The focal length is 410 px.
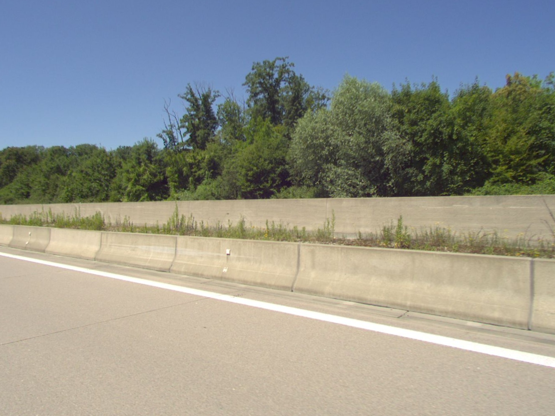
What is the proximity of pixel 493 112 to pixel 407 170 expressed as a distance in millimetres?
7815

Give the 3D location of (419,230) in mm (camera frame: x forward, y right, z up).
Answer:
(8042, 2670, -422)

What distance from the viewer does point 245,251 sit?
8.20m

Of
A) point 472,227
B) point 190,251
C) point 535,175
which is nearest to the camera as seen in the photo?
point 472,227

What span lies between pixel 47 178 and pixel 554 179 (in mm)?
78311

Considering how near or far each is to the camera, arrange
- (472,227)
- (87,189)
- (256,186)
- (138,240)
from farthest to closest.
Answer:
(87,189)
(256,186)
(138,240)
(472,227)

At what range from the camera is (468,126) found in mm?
29428

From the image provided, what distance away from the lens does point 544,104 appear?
30.0 m

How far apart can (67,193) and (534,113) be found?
61.5m

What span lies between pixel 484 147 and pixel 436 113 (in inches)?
158

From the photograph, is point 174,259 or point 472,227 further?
point 174,259

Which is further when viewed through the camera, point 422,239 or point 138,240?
point 138,240

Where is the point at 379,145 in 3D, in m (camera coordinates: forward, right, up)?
(30.25, 7.26, 4.38)

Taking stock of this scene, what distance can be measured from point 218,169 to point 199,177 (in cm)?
252

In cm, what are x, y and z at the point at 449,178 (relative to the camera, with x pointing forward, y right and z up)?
(2846, 1144, 191)

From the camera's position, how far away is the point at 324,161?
32484 mm

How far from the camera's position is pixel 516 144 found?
27870 millimetres

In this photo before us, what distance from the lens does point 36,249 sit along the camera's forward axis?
14.1m

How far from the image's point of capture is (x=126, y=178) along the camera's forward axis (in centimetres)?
5349

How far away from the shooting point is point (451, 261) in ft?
19.3

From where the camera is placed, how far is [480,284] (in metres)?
5.65

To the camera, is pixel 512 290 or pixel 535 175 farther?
pixel 535 175

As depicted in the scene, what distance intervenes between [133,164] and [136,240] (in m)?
45.3
